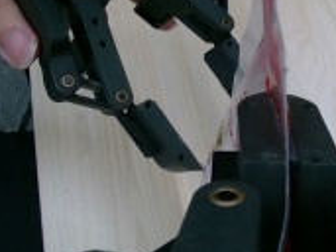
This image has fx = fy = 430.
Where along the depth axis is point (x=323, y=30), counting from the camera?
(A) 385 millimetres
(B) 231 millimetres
(A) 385 millimetres
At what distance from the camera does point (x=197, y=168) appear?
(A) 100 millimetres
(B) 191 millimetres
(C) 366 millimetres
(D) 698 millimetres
(B) 191 millimetres
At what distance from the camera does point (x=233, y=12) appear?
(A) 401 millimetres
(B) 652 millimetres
(A) 401 millimetres
